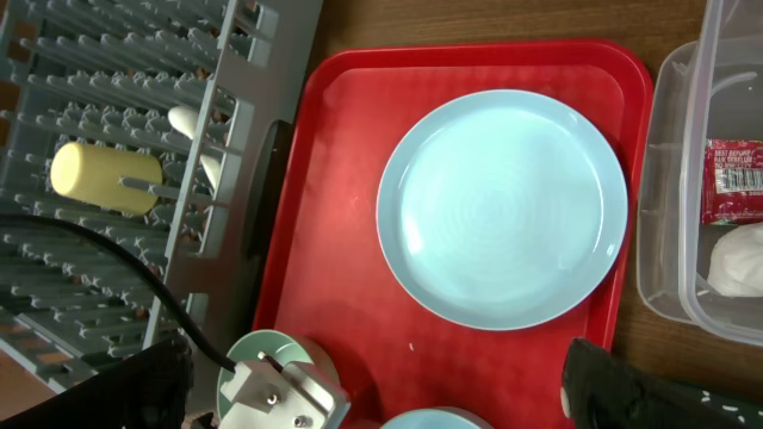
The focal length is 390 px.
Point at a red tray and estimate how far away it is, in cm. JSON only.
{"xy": [417, 362], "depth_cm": 32.0}
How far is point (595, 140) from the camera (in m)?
0.274
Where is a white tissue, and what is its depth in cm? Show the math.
Position in the image: (734, 279)
Opposite edges: (734, 229), (734, 296)
Size in pixels = 296 − 229 = 67 px
Physical size ≈ 3.8 cm
Depth = focal length × physical size / size in pixels = 390 × 3.8 / 67 = 22.1 cm
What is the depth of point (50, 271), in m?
0.501
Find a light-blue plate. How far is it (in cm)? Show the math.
Position in the image: (502, 203)
Opposite edges: (377, 210), (626, 210)
Size in pixels = 626 − 377 = 249 px
Physical size ≈ 18.5 cm
Depth = focal length × physical size / size in pixels = 390 × 18.5 / 249 = 29.0 cm
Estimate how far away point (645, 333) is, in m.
0.259
